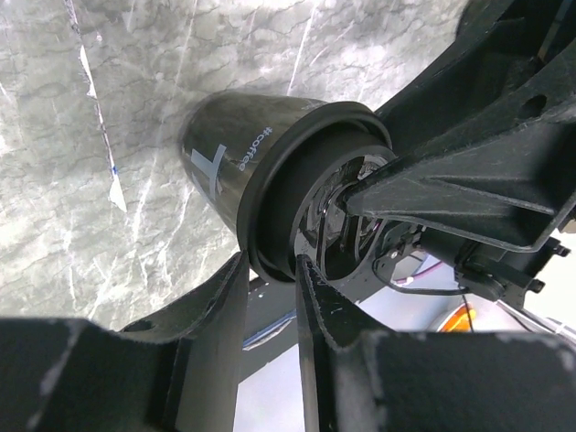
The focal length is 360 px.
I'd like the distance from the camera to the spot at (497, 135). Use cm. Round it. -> 12 centimeters
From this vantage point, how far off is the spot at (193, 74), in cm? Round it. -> 19 centimeters
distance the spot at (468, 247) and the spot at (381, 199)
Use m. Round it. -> 0.31 meters
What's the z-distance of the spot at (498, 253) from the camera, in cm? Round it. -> 38 centimeters
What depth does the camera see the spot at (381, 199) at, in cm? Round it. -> 15 centimeters
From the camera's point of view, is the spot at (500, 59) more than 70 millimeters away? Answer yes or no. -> Yes
